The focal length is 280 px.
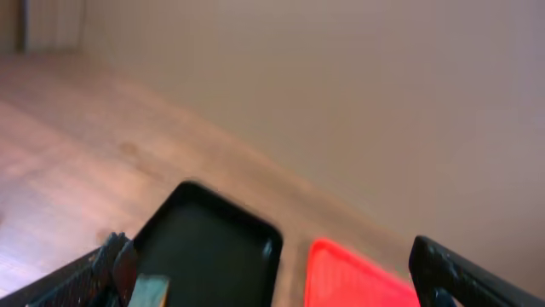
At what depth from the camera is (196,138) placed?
1.905ft

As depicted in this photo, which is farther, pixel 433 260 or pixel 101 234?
pixel 101 234

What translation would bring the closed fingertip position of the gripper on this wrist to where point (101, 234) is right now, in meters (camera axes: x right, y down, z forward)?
(-0.212, 0.064, 0.242)

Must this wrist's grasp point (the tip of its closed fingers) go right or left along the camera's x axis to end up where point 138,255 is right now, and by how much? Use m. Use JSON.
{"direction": "left", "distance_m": 0.167}

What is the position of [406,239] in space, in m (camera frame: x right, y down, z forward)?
(0.333, 0.214, 0.693)

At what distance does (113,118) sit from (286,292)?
16.63 inches

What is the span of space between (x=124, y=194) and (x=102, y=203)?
0.105ft

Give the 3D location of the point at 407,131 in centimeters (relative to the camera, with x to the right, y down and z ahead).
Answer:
(28.2, -4.8, 58.5)

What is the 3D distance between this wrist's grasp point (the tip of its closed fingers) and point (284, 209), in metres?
0.459

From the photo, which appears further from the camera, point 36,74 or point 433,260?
point 36,74

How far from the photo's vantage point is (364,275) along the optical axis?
513 mm

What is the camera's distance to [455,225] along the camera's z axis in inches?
26.21

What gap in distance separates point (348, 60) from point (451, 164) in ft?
1.054

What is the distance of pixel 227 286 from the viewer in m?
0.365

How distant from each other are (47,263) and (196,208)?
0.622 feet

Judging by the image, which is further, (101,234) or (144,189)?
(144,189)

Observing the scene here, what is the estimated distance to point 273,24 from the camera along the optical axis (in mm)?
546

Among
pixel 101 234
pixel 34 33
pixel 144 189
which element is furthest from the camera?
pixel 34 33

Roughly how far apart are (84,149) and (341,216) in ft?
1.682

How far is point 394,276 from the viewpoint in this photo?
546 mm

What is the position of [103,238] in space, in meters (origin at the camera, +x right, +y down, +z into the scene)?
(-0.209, 0.103, 0.335)

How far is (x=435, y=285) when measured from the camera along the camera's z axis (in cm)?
8.0

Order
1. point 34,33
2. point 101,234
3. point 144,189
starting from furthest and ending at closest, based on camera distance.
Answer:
point 34,33 → point 144,189 → point 101,234

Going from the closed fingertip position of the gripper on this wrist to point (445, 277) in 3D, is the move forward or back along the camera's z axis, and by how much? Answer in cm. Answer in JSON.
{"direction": "back", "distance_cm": 2.1}

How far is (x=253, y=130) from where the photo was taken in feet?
2.160

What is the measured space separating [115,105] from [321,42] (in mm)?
421

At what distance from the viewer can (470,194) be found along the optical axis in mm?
621
